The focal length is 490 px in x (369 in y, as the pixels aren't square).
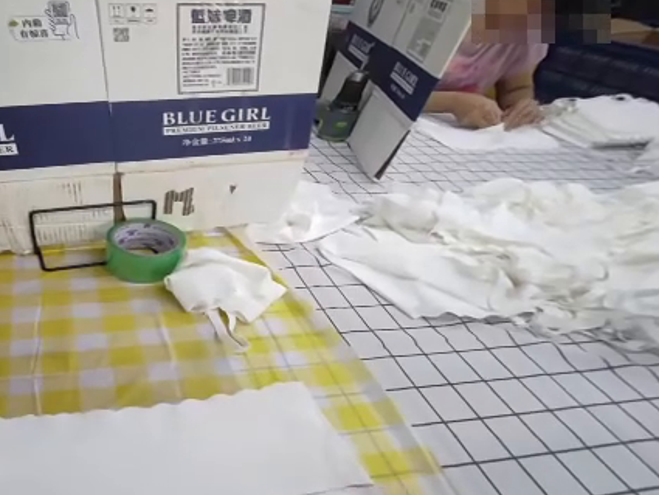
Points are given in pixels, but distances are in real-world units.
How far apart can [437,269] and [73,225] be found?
462 mm

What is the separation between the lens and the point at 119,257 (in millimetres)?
541

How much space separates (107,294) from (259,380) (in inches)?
8.49

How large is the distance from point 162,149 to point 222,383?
1.145 ft

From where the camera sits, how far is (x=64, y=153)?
0.484m

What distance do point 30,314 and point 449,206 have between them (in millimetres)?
580

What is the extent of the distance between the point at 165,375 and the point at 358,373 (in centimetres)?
19.1

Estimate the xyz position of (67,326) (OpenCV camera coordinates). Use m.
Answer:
(-0.266, 0.108, 0.453)

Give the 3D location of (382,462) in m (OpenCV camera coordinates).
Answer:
(0.044, 0.241, 0.423)

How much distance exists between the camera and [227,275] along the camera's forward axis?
54.6cm

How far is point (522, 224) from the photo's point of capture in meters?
0.797

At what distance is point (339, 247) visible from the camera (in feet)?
2.349

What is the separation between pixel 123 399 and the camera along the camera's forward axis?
396mm

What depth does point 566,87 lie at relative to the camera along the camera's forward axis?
7.756ft

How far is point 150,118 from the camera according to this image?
1.715 ft

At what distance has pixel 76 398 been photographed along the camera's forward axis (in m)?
0.379

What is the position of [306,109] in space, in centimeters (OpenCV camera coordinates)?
(-3.3, -21.2, 61.8)

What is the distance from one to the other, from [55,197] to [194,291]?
21.3 cm
